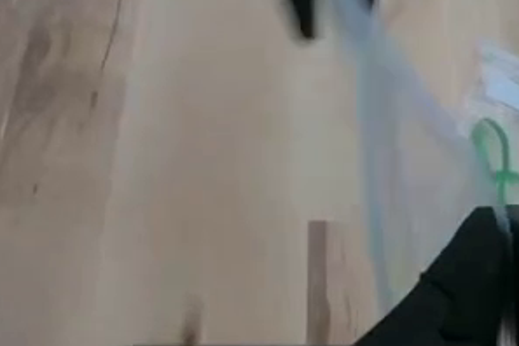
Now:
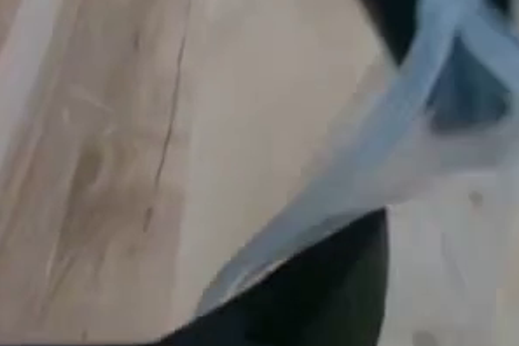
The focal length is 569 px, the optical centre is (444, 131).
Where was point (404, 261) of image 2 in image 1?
[310, 165]
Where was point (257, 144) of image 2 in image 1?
[195, 48]
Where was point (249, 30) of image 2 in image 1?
out of view
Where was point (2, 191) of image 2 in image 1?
out of view
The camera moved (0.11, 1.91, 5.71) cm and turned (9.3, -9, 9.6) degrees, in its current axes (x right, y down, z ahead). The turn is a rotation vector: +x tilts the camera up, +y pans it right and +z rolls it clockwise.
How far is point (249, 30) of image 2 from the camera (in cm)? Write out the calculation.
Match in image 1: out of view, so can't triangulate
Depth by eye ~ 29.9 cm
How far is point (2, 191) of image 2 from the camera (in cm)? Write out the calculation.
Match in image 1: out of view, so can't triangulate
Depth by eye ~ 22.3 cm
